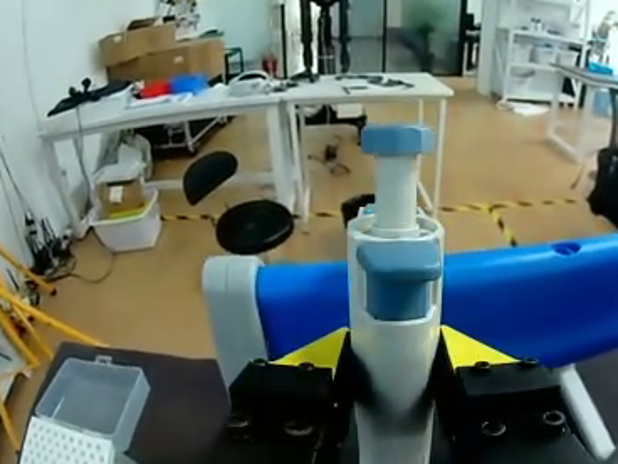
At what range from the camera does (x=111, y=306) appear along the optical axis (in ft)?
5.197

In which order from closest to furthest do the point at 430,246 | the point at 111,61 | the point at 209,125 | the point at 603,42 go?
the point at 430,246, the point at 603,42, the point at 111,61, the point at 209,125

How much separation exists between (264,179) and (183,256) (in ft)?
2.407

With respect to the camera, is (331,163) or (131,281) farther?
(331,163)

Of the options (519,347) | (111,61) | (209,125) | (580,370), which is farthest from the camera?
(209,125)

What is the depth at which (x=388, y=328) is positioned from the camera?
8.6 centimetres

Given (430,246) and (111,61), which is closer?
(430,246)

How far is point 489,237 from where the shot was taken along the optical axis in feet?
5.644

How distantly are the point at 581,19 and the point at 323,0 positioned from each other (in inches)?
137.10

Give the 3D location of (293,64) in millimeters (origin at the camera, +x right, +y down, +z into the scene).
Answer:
(-346, -2606, 5219)

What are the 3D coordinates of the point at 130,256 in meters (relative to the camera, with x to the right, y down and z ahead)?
(-1.058, 0.161, 1.904)

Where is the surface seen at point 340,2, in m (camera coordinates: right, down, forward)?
(0.165, -1.850, 2.468)

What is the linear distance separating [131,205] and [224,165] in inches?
31.73

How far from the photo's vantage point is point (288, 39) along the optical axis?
16.435ft

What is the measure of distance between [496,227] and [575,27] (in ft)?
11.963

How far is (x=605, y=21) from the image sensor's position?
1.460m

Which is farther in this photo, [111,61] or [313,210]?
[111,61]

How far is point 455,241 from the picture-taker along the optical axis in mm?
1737

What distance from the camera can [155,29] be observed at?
269.0cm

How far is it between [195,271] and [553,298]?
1.794 m

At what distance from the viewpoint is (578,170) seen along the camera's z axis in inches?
87.16

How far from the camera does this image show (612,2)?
2714 millimetres

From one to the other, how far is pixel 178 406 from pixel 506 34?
14.934ft
